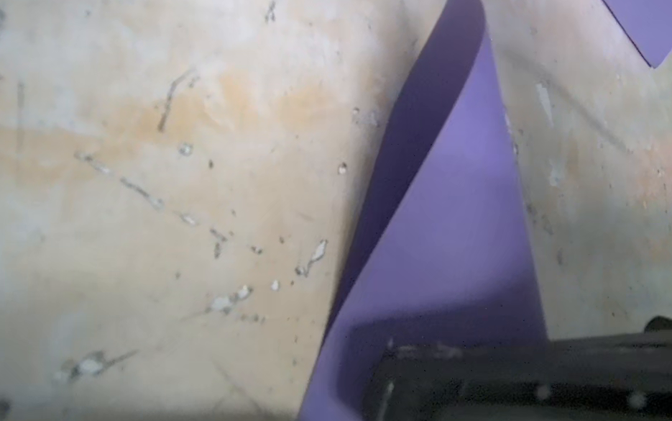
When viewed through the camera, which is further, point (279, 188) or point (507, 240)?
point (507, 240)

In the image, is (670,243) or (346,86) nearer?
(346,86)

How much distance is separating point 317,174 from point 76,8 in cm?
5.3

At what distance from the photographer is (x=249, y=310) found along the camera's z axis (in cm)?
9.2

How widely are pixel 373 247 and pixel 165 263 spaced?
0.149 ft

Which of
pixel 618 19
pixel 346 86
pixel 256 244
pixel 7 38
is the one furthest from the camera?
pixel 618 19

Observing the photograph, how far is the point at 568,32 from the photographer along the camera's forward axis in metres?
0.223

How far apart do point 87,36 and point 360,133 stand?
0.062m

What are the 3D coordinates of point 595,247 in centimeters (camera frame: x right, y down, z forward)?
(11.6, 1.6, 21.7)

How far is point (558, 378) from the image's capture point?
0.278 feet

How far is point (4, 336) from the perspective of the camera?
66 millimetres

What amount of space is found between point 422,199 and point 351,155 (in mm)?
19

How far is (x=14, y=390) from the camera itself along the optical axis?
0.066m

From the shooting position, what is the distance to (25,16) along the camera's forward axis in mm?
73

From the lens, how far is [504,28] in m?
0.179

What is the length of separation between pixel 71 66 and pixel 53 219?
0.076 feet

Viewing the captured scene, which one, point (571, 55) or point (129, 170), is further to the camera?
point (571, 55)

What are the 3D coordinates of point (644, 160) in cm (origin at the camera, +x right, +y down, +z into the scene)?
(18.0, -2.7, 28.5)

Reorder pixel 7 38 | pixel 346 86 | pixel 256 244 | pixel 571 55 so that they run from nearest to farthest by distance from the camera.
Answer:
1. pixel 7 38
2. pixel 256 244
3. pixel 346 86
4. pixel 571 55

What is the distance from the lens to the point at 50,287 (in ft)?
0.232

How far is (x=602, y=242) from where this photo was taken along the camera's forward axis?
22.5 cm

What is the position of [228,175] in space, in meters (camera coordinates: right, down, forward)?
(-0.021, -0.006, 0.093)

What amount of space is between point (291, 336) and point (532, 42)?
156 millimetres
